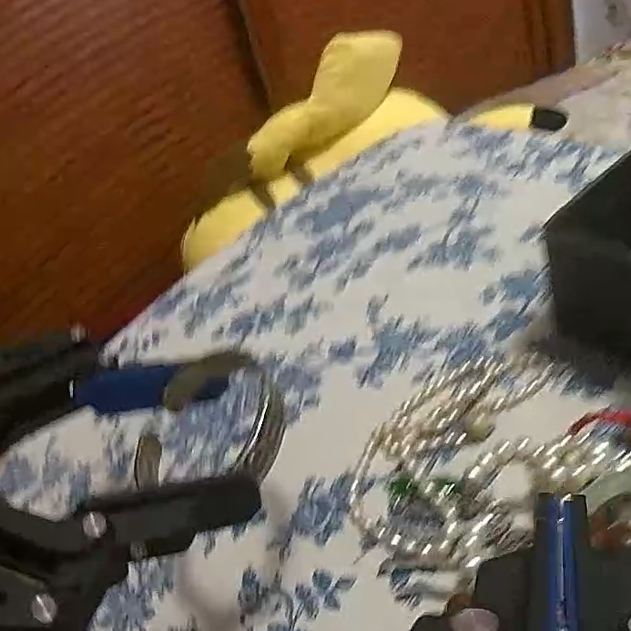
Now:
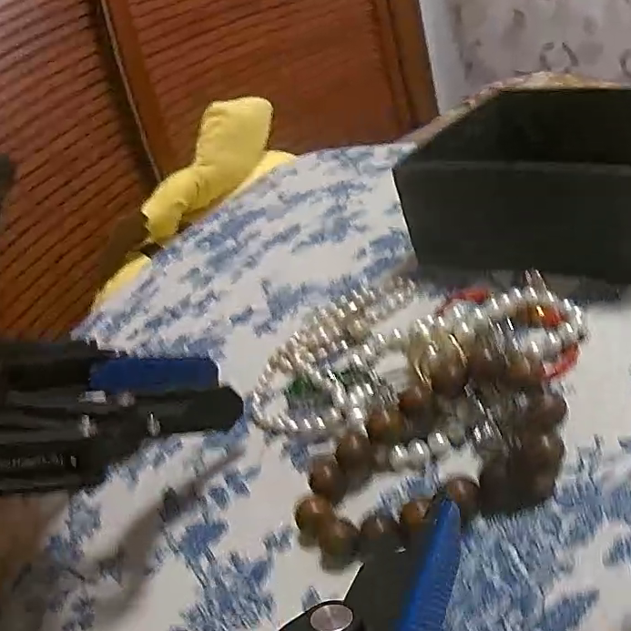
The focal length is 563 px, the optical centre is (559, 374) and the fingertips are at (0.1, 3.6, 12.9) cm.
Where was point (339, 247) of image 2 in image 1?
[463, 276]
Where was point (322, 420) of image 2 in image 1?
[428, 543]
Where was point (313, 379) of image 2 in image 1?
[421, 481]
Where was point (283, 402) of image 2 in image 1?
[384, 500]
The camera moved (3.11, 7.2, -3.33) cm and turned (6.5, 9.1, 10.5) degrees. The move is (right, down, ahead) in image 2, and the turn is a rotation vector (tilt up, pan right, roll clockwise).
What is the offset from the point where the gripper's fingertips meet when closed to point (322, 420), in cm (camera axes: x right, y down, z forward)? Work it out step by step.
In image 1: (428, 543)
Lens distortion: large, but it mostly cancels out here
With the camera's turn undone = (428, 543) rotated by (-6.5, -9.1, -10.5) degrees = (364, 658)
Parallax in y = 658 - 420 = 238 px
Pixels from centre = 658 - 374 = 284 px
Depth = (focal length * move down - pixels from centre * move ahead) / parallax = (563 * 7.2 - 284 * (-3.33)) / 238 = (4053.6 - (-945.72)) / 238 = 4999.32 / 238 = 21.0 cm
Right of the camera: about -9.4 cm
Down from the camera: about 1.8 cm
Offset = (right, down, depth) - fingertips = (-9.4, 1.8, 21.0) - (0.1, 3.6, 12.9) = (-9.5, -1.8, 8.1) cm
Is that point where the fingertips would close? no
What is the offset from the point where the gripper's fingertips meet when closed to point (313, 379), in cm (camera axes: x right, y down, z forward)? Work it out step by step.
In image 1: (421, 481)
Lens distortion: large, but it mostly cancels out here
With the camera's turn undone = (421, 481) rotated by (-6.5, -9.1, -10.5) degrees = (346, 591)
Parallax in y = 591 - 379 = 212 px
Pixels from centre = 591 - 374 = 217 px
Depth = (focal length * move down - pixels from centre * move ahead) / parallax = (563 * 7.2 - 217 * (-3.33)) / 212 = (4053.6 - (-722.61)) / 212 = 4776.21 / 212 = 22.5 cm
Right of the camera: about -10.5 cm
Down from the camera: about 0.2 cm
Offset = (right, down, depth) - fingertips = (-10.5, 0.2, 22.5) - (0.1, 3.6, 12.9) = (-10.6, -3.4, 9.6) cm
Is that point where the fingertips would close? no
